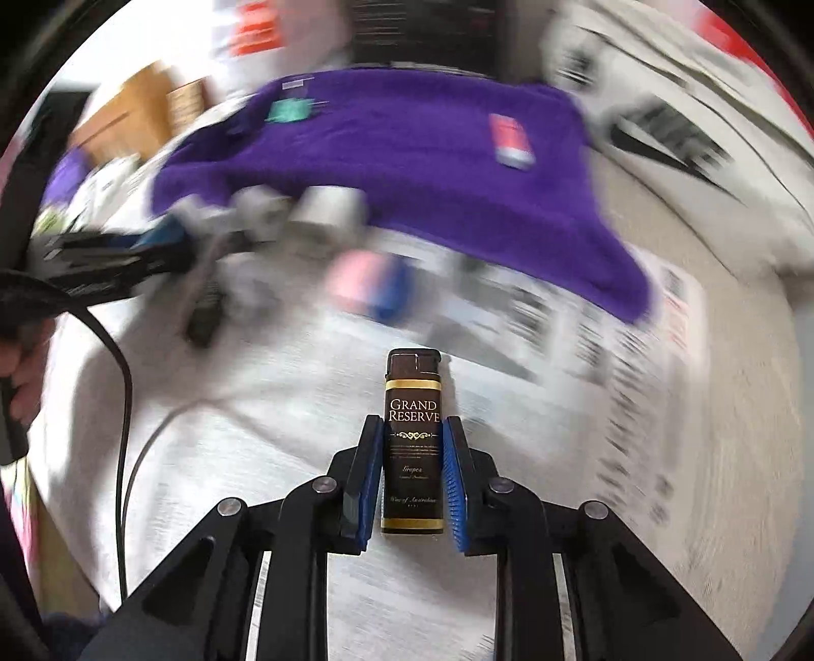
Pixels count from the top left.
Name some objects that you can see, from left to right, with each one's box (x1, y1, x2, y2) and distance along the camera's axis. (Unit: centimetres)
purple towel: [153, 69, 649, 322], 20.9 cm
newspaper: [298, 231, 709, 661], 13.2 cm
red and white eraser: [489, 113, 535, 170], 19.4 cm

